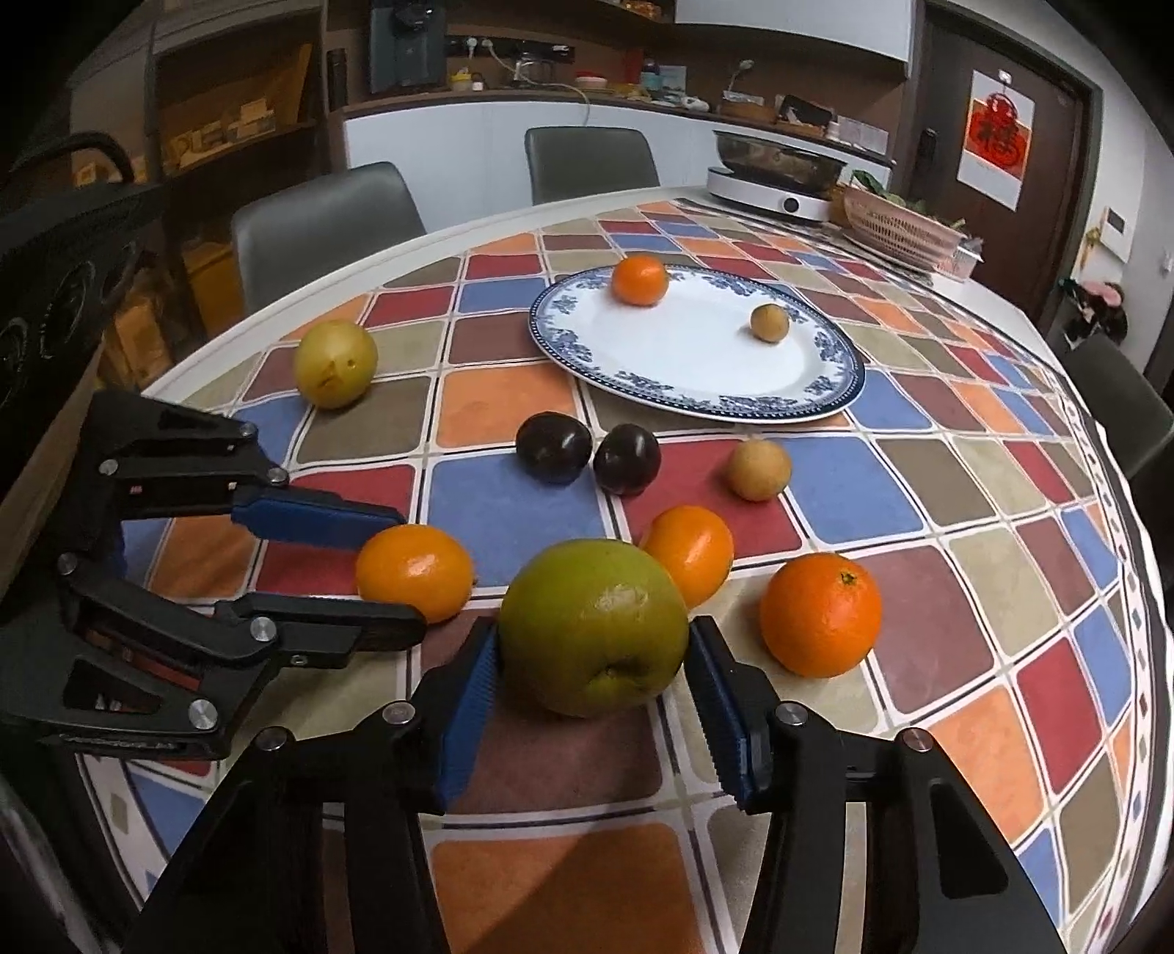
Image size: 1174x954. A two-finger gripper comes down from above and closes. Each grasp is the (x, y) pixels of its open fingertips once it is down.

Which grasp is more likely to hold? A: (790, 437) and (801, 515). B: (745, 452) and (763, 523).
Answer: B

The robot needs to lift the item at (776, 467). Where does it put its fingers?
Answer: [[726, 454], [752, 521]]

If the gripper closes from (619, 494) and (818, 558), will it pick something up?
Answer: No

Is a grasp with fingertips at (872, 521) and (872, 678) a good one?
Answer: No

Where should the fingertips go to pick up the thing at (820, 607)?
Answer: [[740, 570], [869, 692]]

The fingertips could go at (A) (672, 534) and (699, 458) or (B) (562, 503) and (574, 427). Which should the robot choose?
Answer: B

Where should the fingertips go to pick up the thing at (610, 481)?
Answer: [[572, 506], [598, 435]]

